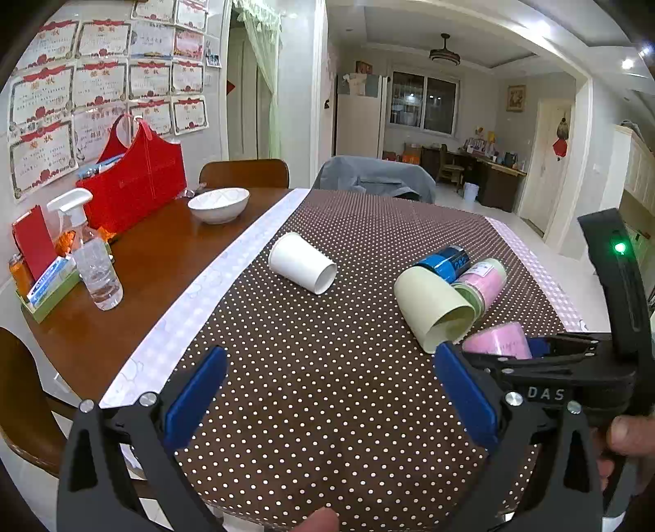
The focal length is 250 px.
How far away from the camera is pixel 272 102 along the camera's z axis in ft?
6.16

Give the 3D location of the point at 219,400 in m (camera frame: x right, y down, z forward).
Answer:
(-0.116, 0.133, 0.225)

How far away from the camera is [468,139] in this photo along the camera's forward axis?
3923 millimetres

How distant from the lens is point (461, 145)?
4.06m

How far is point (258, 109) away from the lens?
1.93 m

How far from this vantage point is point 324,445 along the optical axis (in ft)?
0.64

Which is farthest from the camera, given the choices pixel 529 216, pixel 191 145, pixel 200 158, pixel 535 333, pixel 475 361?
pixel 529 216

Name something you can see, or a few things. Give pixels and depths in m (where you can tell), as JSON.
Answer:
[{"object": "pink cup", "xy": [497, 342], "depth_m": 0.152}, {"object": "red bag", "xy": [134, 179], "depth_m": 0.570}, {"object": "white bowl", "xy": [218, 204]}, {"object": "spray bottle", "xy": [92, 254]}]

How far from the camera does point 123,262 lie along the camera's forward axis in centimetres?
43.5

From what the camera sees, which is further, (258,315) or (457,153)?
(457,153)

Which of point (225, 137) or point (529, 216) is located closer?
point (225, 137)

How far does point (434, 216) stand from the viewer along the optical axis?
2.233 feet

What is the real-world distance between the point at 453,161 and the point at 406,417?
16.180ft

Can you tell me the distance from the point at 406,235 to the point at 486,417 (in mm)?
536

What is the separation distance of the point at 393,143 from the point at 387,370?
200.12 inches

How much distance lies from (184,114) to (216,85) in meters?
0.36

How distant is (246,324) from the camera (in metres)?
0.32

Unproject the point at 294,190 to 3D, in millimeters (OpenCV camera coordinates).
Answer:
(-115, -281, 810)
